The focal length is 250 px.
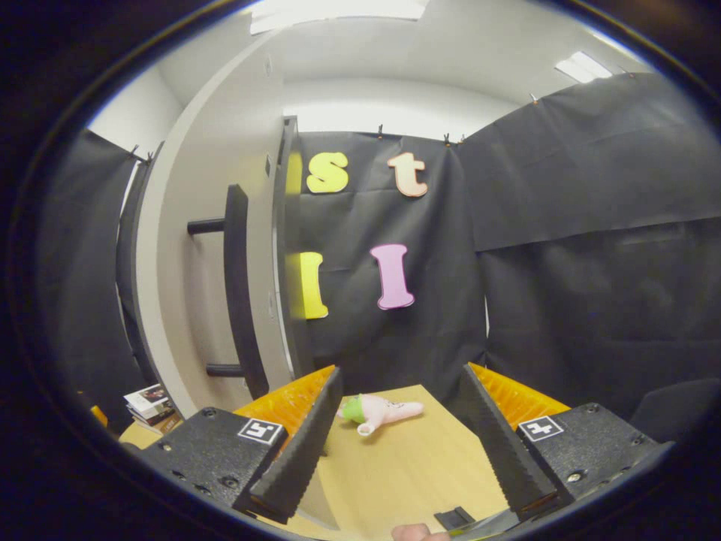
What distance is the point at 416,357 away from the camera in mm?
1028

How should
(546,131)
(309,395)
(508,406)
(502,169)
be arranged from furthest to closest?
(502,169) > (546,131) > (309,395) > (508,406)

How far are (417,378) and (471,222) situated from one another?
895 millimetres

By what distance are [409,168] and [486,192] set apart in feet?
1.28

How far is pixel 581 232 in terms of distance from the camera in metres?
0.51

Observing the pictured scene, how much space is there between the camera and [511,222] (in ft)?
2.67

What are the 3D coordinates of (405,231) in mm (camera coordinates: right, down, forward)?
(195, -200, 1045)

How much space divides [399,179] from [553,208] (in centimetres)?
69.6

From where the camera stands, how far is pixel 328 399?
0.12 metres

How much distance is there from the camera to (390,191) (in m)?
1.05

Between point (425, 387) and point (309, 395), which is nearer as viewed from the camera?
point (309, 395)

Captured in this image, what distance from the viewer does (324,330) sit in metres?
0.99

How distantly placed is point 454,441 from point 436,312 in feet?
2.19

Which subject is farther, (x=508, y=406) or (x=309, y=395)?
(x=309, y=395)

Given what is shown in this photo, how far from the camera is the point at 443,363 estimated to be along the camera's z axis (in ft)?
3.40

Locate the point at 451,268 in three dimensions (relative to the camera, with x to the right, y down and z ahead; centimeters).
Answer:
(41.6, -1.1, 104.7)

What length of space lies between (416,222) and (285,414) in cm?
104.5

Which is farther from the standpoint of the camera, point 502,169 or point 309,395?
point 502,169

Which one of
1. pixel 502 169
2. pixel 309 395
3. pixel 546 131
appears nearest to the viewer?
pixel 309 395

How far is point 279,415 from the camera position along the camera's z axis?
0.295 ft

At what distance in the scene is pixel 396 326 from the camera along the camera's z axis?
3.362 ft

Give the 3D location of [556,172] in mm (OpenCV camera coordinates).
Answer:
(646, -396, 555)

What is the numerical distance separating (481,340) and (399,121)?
4.611 ft
